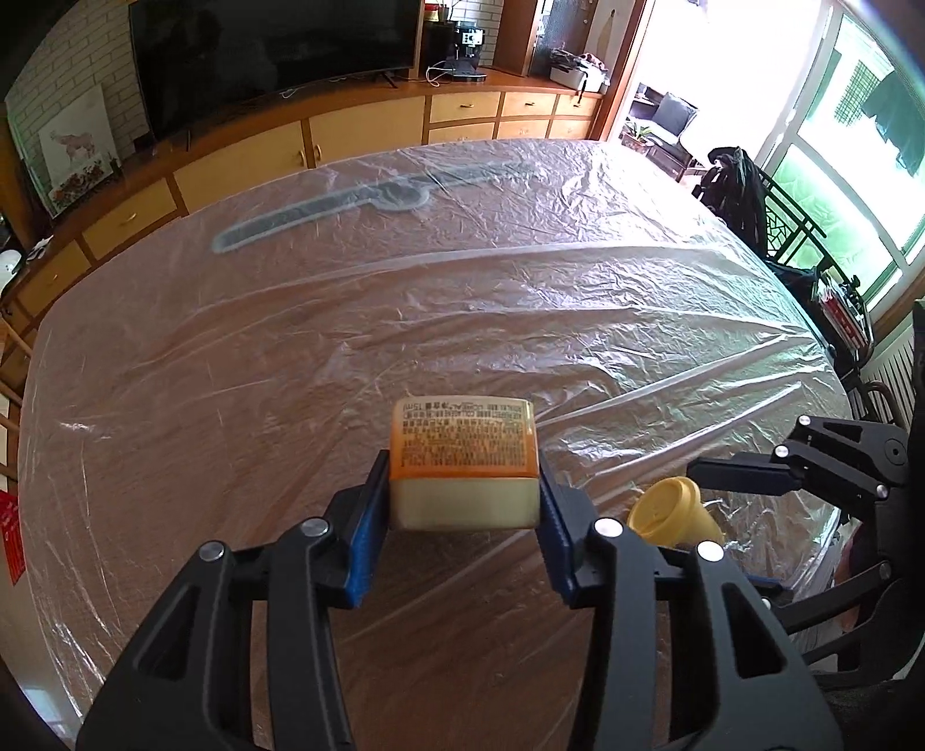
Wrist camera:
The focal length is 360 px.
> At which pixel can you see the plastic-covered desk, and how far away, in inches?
(404, 288), 7 in
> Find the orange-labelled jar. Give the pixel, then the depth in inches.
(462, 456), 3 in
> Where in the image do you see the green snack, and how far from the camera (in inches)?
Not in frame.
